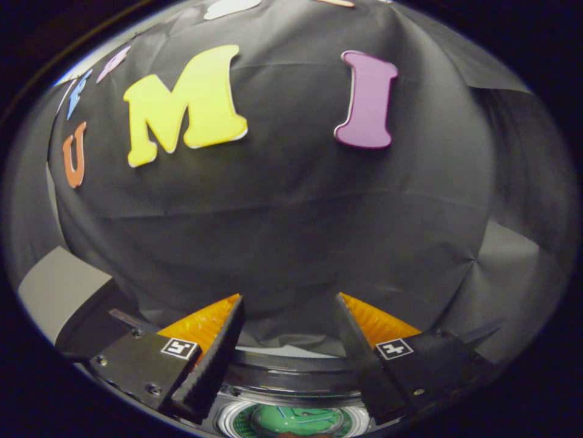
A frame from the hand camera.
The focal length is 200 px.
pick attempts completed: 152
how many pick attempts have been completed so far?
152 pick attempts have been completed.
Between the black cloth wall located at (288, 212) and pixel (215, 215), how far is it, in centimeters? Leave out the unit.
19.0
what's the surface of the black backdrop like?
it's creased and wrinkled, with visible fold lines.
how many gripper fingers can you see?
there are two gripper fingers.
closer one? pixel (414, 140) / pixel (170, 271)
pixel (414, 140)
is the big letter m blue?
no, it's yellow
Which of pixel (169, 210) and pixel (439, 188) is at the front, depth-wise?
pixel (439, 188)
